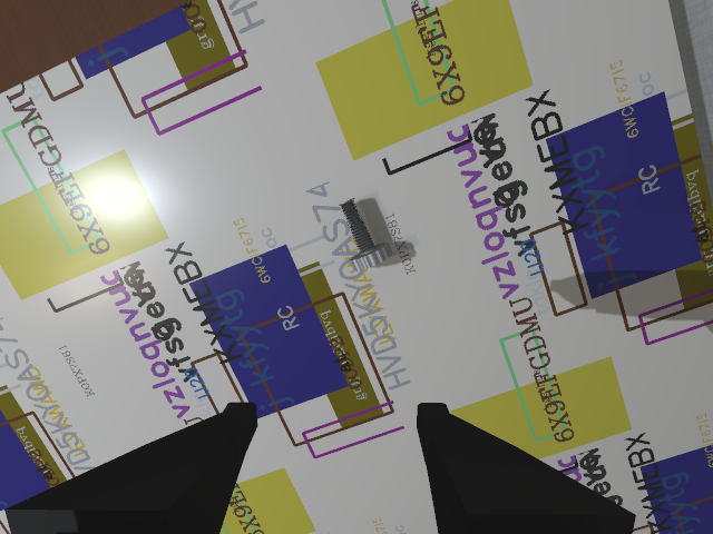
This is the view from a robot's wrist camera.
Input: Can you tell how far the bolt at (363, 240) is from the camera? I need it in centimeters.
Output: 30.0cm.
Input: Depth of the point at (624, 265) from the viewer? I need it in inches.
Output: 12.8in.
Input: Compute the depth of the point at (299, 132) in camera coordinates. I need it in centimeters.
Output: 30.8cm.
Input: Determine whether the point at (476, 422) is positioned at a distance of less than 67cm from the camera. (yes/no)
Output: Yes.
